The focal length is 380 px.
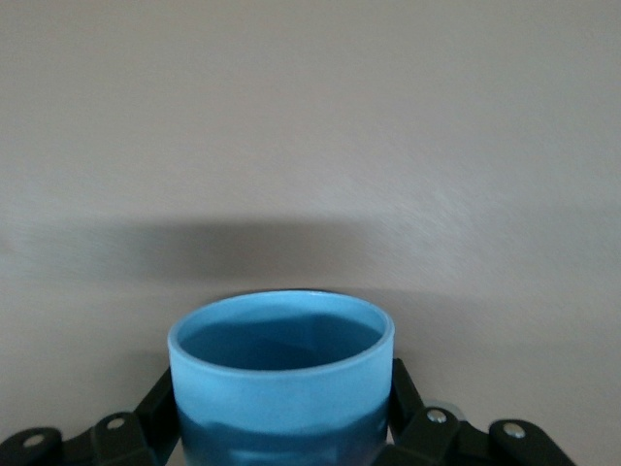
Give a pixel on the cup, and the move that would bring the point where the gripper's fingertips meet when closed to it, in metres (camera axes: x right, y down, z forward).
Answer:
(282, 361), offset (-0.003, -0.002, 0.005)

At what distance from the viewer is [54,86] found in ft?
0.607

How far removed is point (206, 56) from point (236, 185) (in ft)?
0.214

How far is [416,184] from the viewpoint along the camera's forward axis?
17.9 centimetres

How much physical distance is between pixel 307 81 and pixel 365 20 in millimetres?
41

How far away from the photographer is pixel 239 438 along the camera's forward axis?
104 mm

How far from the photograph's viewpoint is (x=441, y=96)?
17.9 cm

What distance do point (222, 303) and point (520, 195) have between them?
0.479ft

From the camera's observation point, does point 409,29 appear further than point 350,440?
Yes

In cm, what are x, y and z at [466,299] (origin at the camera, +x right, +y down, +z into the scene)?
(7.3, 3.1, 17.7)

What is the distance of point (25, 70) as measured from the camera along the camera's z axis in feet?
0.609

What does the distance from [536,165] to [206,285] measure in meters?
0.168

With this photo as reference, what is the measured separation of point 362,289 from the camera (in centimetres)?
17.9

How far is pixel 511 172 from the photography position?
0.178 meters

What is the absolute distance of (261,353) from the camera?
0.167 meters

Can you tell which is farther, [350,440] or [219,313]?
[219,313]

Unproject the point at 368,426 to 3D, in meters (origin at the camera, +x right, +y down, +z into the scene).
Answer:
(0.017, 0.059, 0.115)

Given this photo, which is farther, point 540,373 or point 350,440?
point 540,373
